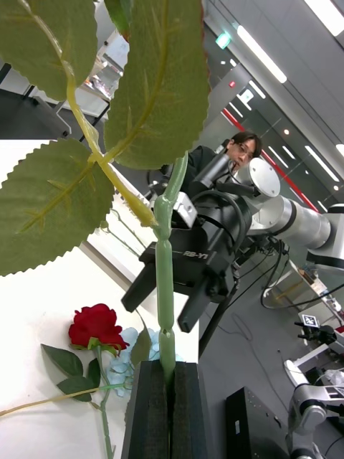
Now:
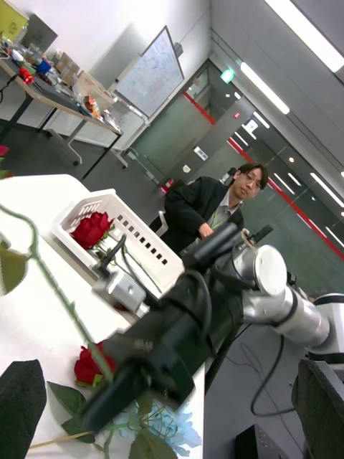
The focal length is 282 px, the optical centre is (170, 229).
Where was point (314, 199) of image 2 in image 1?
[307, 172]
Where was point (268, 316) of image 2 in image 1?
moved
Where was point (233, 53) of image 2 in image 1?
[230, 15]
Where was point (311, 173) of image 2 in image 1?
[306, 146]
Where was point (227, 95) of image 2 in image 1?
[222, 62]
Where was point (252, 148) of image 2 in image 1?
[247, 119]
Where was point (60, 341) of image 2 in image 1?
[53, 305]
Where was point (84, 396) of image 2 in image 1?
[79, 358]
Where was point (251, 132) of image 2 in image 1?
[247, 102]
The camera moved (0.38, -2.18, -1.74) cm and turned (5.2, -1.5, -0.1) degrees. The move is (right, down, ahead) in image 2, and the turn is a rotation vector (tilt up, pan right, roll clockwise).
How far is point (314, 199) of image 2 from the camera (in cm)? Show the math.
In image 1: (307, 172)
Lens distortion: small
With the camera's turn undone = (307, 172) rotated by (-5.2, 1.5, 0.1) degrees = (314, 198)
Parallax in y = 198 - 199 = -1 px, too small to triangulate
Depth by eye: about 476.9 cm
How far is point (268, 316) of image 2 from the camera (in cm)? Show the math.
In image 1: it moved, so can't triangulate
Depth by eye: about 35.9 cm
